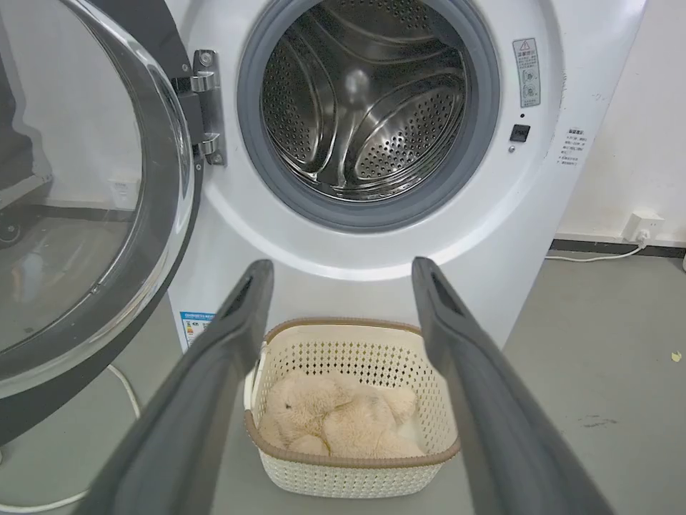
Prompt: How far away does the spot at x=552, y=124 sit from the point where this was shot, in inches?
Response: The depth of the spot at x=552, y=124 is 17.2 inches.

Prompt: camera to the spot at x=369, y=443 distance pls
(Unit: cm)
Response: The estimated depth of the spot at x=369, y=443 from the camera is 48.0 centimetres.

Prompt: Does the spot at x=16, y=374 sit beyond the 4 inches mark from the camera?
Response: Yes

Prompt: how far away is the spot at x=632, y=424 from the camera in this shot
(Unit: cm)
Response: Seen from the camera, the spot at x=632, y=424 lies at a depth of 63.1 centimetres.

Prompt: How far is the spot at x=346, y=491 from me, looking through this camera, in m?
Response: The distance from the camera to the spot at x=346, y=491 is 0.472 metres.

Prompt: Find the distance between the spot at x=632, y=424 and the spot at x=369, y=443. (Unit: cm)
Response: The spot at x=369, y=443 lies at a distance from the spot at x=632, y=424 of about 53.6 centimetres.

